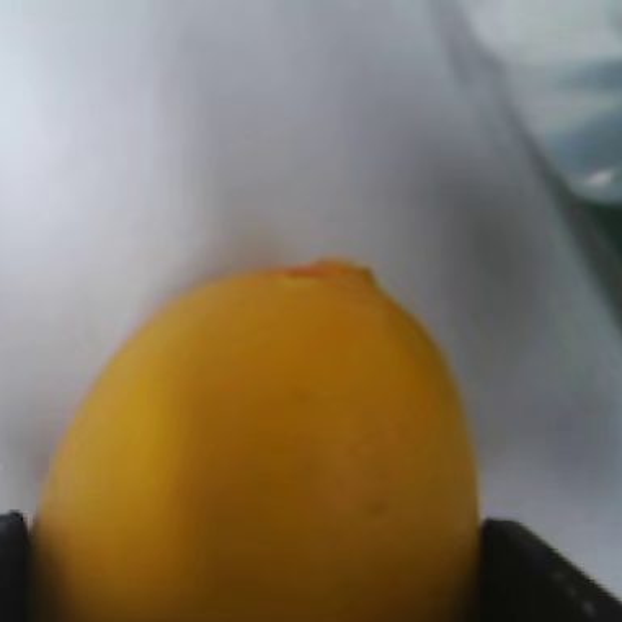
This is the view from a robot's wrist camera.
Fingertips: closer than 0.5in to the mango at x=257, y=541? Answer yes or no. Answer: No
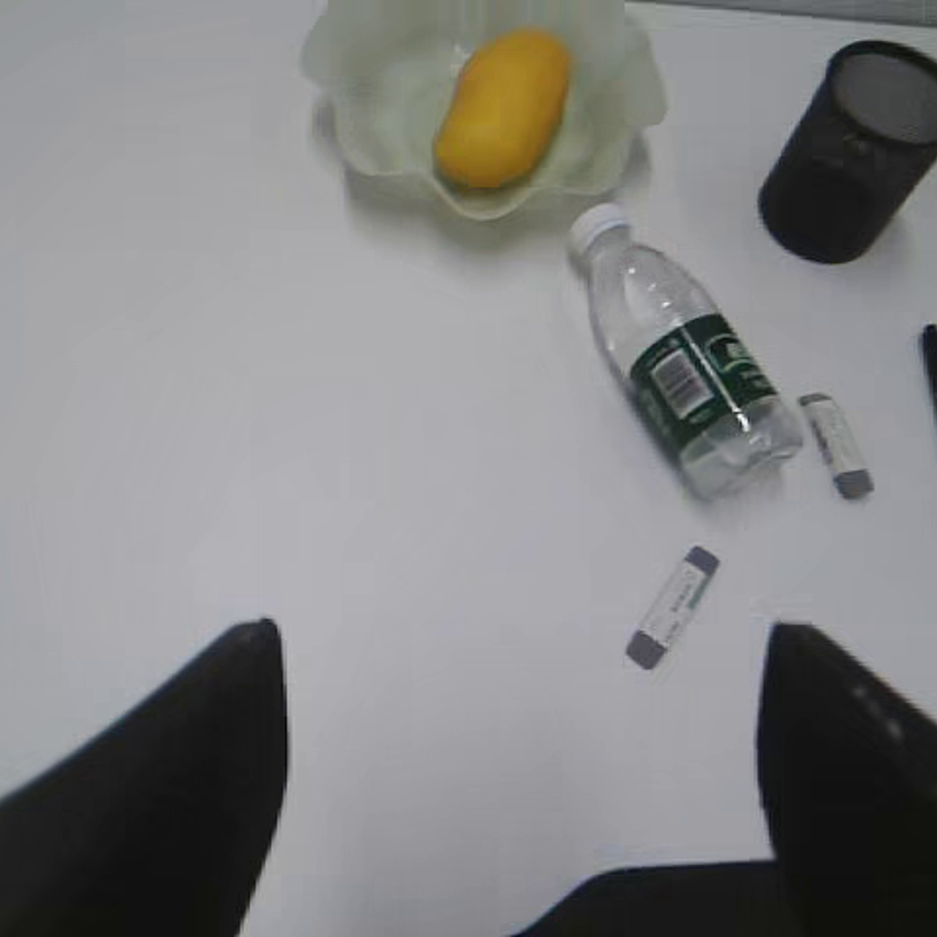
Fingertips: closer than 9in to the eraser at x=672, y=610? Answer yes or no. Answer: No
